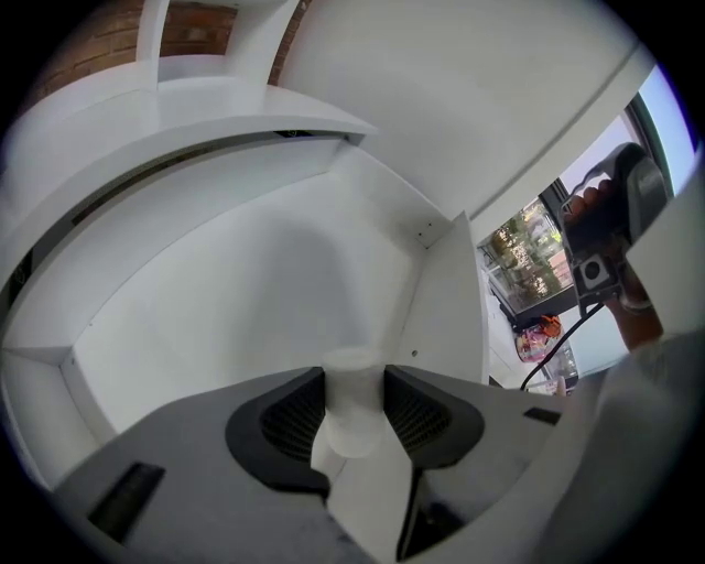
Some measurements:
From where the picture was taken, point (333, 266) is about 20.6 cm away.
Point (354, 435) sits 8.7 cm from the camera.
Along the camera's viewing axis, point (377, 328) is 19.2 cm out.
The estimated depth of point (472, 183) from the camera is 45.3 cm.
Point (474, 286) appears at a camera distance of 14.1 cm.
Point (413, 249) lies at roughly 30.8 cm from the camera.
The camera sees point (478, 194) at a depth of 45.8 cm.
